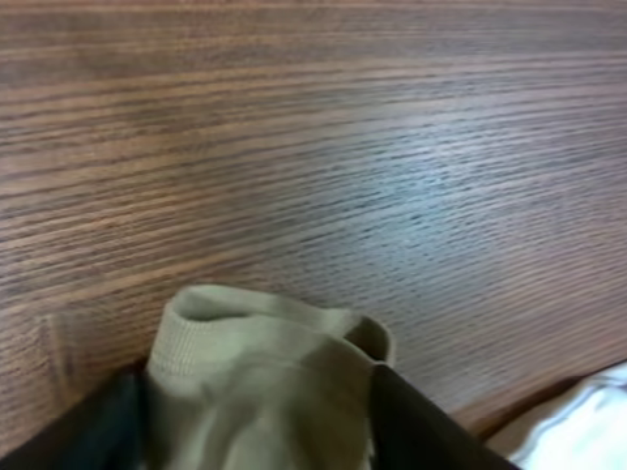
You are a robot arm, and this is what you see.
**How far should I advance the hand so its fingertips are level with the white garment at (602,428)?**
5 centimeters

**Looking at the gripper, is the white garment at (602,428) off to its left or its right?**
Right

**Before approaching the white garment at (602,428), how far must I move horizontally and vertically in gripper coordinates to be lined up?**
14 centimeters right / 7 centimeters down

